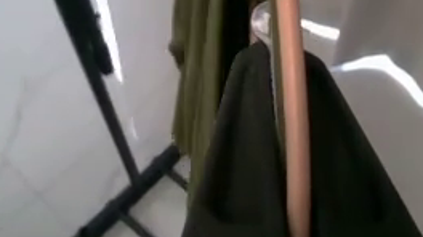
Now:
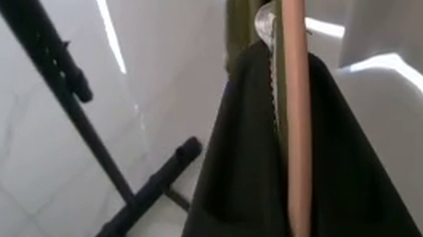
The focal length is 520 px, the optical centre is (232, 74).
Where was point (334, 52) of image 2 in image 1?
[328, 53]
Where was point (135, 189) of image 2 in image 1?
[140, 168]
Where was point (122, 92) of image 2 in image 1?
[128, 81]
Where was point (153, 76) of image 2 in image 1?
[157, 67]
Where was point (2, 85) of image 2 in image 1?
[12, 71]
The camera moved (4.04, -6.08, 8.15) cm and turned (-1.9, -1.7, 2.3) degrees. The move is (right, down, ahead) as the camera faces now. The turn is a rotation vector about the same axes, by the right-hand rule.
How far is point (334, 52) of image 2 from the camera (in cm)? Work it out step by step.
Same point in image 1: (328, 53)
Lens distortion: small
With the camera's turn undone = (328, 53) rotated by (1.9, 1.7, -2.3) degrees = (343, 31)
Parallax in y = 31 − 52 = -21 px
Pixels from centre = 31 − 74 = -43 px
Depth = (focal length × move down − pixels from centre × move ahead) ÷ parallax = (520 × (-6.08) − (-43) × 8.15) ÷ (-21) = (-3161.6 − (-350.45)) ÷ (-21) = -2811.15 ÷ (-21) = 133.9 cm
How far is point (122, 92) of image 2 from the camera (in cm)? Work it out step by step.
Same point in image 1: (128, 81)
Lens distortion: small
With the camera's turn undone = (128, 81) rotated by (1.9, 1.7, -2.3) degrees = (144, 68)
Parallax in y = 68 − 92 = -24 px
Pixels from centre = 68 − 74 = -6 px
Depth = (focal length × move down − pixels from centre × move ahead) ÷ parallax = (520 × (-6.08) − (-6) × 8.15) ÷ (-24) = (-3161.6 − (-48.9)) ÷ (-24) = -3112.7 ÷ (-24) = 129.7 cm
